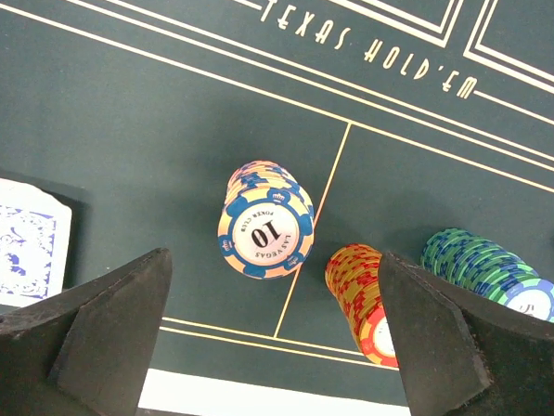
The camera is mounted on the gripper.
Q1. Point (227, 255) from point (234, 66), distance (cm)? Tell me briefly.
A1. The straight-line distance between point (227, 255) and point (234, 66) is 10.5 cm.

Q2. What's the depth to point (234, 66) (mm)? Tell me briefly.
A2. In this image, the depth of point (234, 66) is roughly 196 mm.

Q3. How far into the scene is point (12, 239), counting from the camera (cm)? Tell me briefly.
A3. From the viewpoint of this photo, point (12, 239) is 18.9 cm away.

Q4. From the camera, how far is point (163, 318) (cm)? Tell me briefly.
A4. Measured from the camera, point (163, 318) is 23.3 cm away.

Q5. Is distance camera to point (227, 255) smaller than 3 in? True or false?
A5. False

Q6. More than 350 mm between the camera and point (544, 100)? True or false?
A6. False

